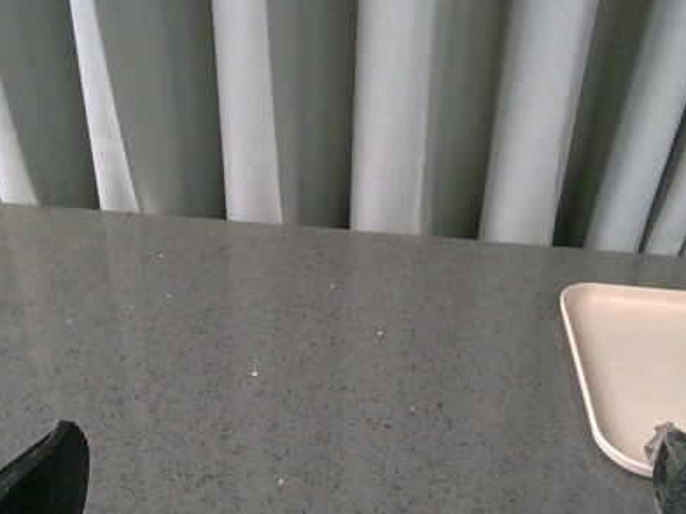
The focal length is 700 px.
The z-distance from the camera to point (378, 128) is 658 mm.
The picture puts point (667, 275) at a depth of 659 mm.
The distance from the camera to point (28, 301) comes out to 570 mm.
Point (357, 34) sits 632 mm from the camera.
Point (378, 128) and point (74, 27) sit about 286 mm from each other.
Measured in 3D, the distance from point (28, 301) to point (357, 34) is 367 mm.
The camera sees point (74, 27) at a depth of 614 mm.
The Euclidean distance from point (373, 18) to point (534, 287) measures 272 mm.
